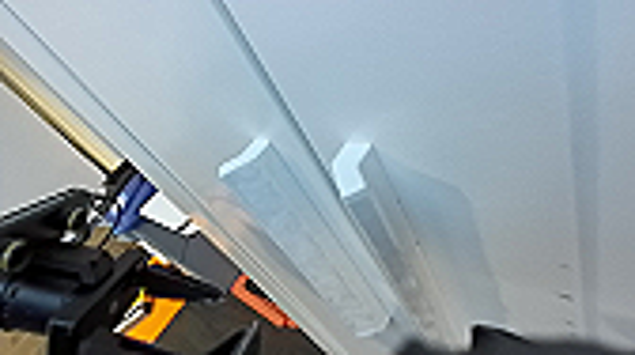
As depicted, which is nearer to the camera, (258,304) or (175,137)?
(175,137)

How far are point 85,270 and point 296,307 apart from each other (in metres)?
0.412

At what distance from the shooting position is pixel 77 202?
0.945ft

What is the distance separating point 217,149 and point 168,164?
155mm

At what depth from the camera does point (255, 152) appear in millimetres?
181

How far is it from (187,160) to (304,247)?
166 millimetres

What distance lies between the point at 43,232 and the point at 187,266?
1.302 m

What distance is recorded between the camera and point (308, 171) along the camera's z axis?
186mm

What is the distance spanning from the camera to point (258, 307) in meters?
1.476

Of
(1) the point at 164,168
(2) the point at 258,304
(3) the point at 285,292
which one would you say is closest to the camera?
(1) the point at 164,168

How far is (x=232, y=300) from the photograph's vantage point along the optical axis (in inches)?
62.45

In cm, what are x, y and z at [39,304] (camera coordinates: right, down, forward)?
(-19.7, 9.1, 24.0)

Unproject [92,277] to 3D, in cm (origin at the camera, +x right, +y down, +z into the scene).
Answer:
(-16.8, 7.5, 25.5)

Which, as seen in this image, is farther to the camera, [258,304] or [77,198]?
[258,304]

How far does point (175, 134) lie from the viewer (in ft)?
0.921

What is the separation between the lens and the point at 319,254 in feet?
0.738

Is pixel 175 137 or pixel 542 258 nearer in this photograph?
pixel 542 258

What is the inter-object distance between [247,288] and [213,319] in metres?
0.214

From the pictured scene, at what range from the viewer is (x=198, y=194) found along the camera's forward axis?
399mm

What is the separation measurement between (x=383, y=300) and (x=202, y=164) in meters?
0.198

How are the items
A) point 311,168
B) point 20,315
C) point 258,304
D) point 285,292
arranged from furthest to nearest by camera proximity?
point 258,304
point 285,292
point 20,315
point 311,168

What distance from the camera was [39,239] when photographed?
256mm

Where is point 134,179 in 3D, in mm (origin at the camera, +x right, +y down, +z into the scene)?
(-753, -5, 1421)
